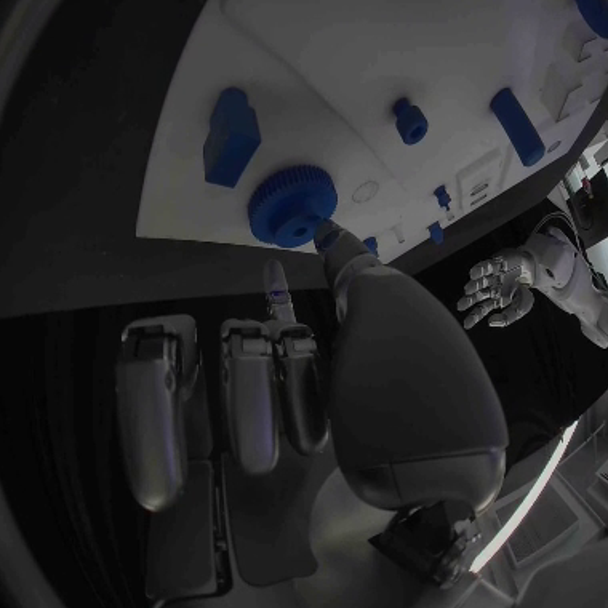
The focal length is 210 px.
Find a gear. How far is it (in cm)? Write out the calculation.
Location: (290, 204)
Endpoints: (262, 240), (321, 168)
Size in the image = √((321 - 262)² + (240 - 168)²) = 93 px
Real size ≈ 5.4 cm
Depth = focal length × real size / size in the image = 210 × 5.4 / 93 = 12.2 cm
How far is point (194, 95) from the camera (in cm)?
5.6
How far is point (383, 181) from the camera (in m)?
0.16
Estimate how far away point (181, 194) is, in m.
0.09
